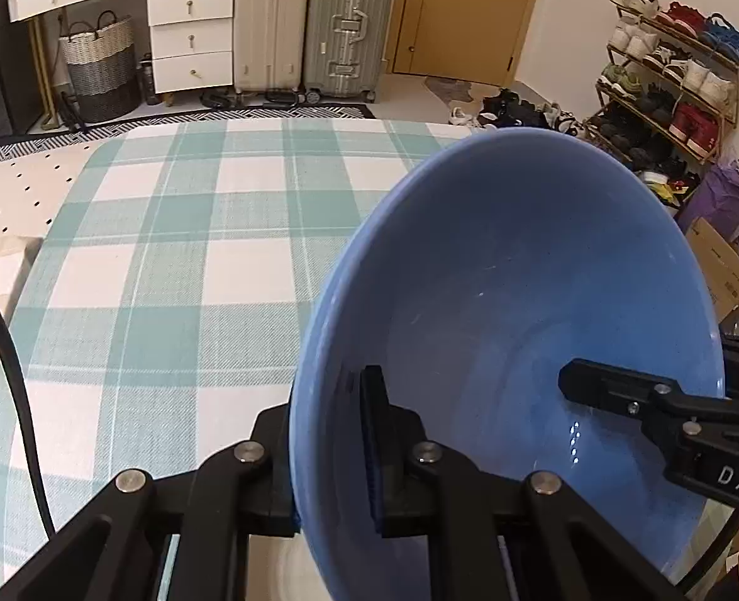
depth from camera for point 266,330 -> 0.350 m
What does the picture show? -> Black gripper jaws hold a tilted bowl over a table in a room with drawers, suitcases and shoes in the background.
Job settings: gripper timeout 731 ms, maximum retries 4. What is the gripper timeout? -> 731 ms
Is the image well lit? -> Yes, the scene is brightly and fairly evenly lit.
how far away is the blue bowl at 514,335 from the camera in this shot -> 0.172 m
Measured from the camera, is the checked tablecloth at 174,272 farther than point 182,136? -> No
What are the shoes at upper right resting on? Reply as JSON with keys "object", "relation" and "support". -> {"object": "shoes", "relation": "on", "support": "rack"}
